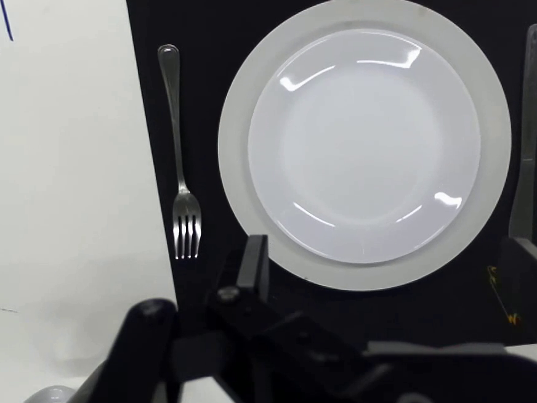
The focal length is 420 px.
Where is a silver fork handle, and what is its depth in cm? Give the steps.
Location: (166, 52)
Opposite edges: (168, 45), (176, 176)
Span in the image = √((176 − 168)² + (176 − 45)²) = 131 px
Actual span ≈ 11.2 cm
Distance = focal length × actual span / span in the image = 420 × 11.2 / 131 = 35.9 cm
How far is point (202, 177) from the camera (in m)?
0.376
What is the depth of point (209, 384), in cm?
41.5
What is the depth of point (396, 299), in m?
0.394
